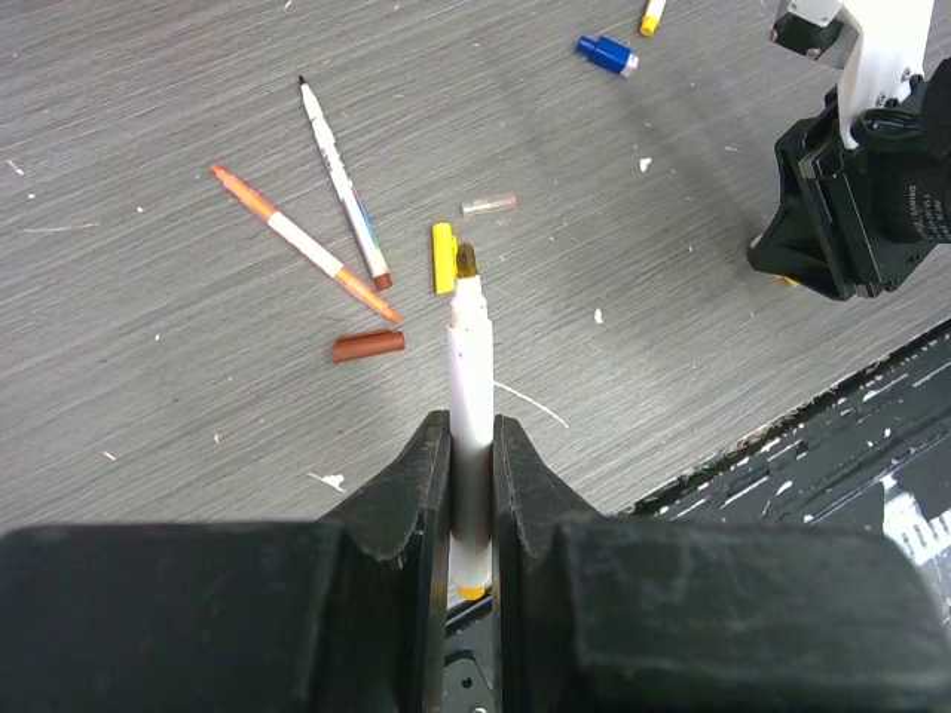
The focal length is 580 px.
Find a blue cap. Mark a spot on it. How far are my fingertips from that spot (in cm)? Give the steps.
Where the fingertips would meet: at (466, 425), depth ≈ 14.9 cm
Blue cap: at (605, 52), depth ≈ 36.6 cm
Ahead = object depth - fingertip depth = 36.6 - 14.9 = 21.7 cm
Right of the fingertips ≈ 8.5 cm
Down from the fingertips ≈ -21.1 cm
Distance = √(ahead² + right² + down²) = √(21.7² + 8.5² + (-21.1)²) = 31.4 cm
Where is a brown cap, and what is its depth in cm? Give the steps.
Pixel: (364, 345)
Opposite edges: (333, 351), (404, 338)
Size in pixels = √((404 - 333)² + (351 - 338)²) = 72 px
Real size ≈ 4.1 cm
Depth = focal length · real size / size in pixels = 580 · 4.1 / 72 = 33.0 cm
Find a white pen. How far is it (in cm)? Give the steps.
Pixel: (342, 181)
Opposite edges: (299, 78), (387, 287)
Size in pixels = √((387 - 299)² + (287 - 78)²) = 227 px
Real size ≈ 13.5 cm
Depth = focal length · real size / size in pixels = 580 · 13.5 / 227 = 34.5 cm
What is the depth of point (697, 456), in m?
0.38
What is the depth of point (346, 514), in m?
0.08
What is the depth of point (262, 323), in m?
0.33
